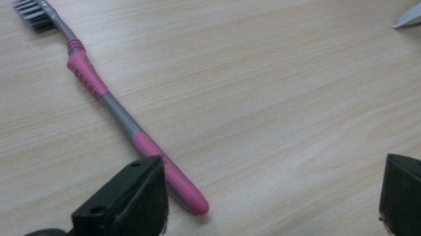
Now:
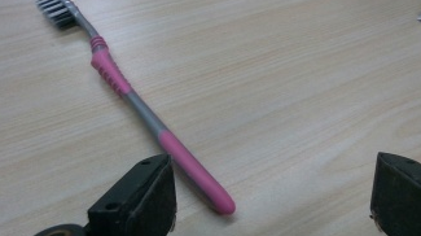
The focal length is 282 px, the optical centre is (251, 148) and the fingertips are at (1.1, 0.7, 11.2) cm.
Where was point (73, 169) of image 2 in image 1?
[44, 170]
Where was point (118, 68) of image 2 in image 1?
[95, 70]
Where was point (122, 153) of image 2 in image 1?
[96, 155]
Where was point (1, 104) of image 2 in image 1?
out of view
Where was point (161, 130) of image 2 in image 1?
[136, 131]
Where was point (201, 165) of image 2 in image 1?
[176, 166]
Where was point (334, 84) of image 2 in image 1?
[311, 88]
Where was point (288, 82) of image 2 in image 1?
[265, 85]
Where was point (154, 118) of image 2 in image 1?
[130, 120]
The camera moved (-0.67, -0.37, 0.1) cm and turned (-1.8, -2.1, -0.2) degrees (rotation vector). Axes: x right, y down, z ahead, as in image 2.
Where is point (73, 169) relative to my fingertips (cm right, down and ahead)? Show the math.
In image 1: (44, 170)
Lens distortion: small
Corrected for the turn = (44, 170) rotated by (1.8, 2.1, 0.2) degrees = (60, 160)
Shift in x = 60 - 73 = -13 px
Pixels from centre = 60 - 251 = -191 px
Depth = (focal length × move right - pixels from centre × move ahead) / shift = (282 × (-0.67) - (-191) × 0.1) / (-13) = (-188.94 - (-19.1)) / (-13) = -169.84 / (-13) = 13.1 cm
Right of the camera = (x - centre x) × depth / focal length = (73 - 251) × 13.1 / 282 = -8.3 cm
Down from the camera = (y - centre y) × depth / focal length = (169 - 148) × 13.1 / 282 = 1.0 cm
From the fingertips = (right, down, depth) - fingertips = (-8.3, 1.0, 13.1) - (1.1, 0.7, 11.2) = (-9.4, 0.3, 1.9) cm
If I closed now, would that point be between the fingertips? no
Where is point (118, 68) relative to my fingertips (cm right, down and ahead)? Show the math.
In image 1: (95, 70)
Lens distortion: small
Corrected for the turn = (95, 70) rotated by (1.8, 2.1, 0.2) degrees = (107, 61)
Shift in x = 107 - 118 = -11 px
Pixels from centre = 107 - 251 = -144 px
Depth = (focal length × move right - pixels from centre × move ahead) / shift = (282 × (-0.67) - (-144) × 0.1) / (-11) = (-188.94 - (-14.4)) / (-11) = -174.54 / (-11) = 15.9 cm
Right of the camera = (x - centre x) × depth / focal length = (118 - 251) × 15.9 / 282 = -7.5 cm
Down from the camera = (y - centre y) × depth / focal length = (68 - 148) × 15.9 / 282 = -4.5 cm
From the fingertips = (right, down, depth) - fingertips = (-7.5, -4.5, 15.9) - (1.1, 0.7, 11.2) = (-8.6, -5.2, 4.7) cm
If I closed now, would that point be between the fingertips? no
